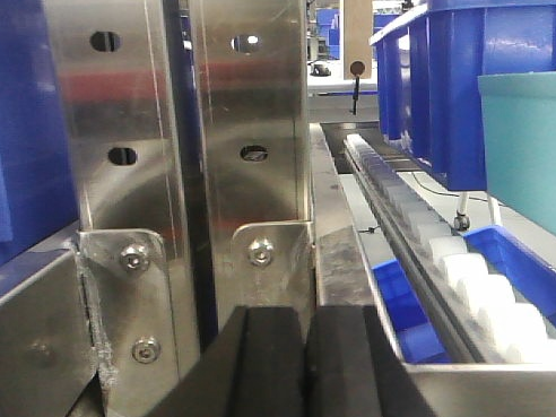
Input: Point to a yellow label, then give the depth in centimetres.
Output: This image doesn't seem to have a yellow label in it.
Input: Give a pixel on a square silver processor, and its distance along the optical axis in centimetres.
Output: No square silver processor in view, so I can't say.
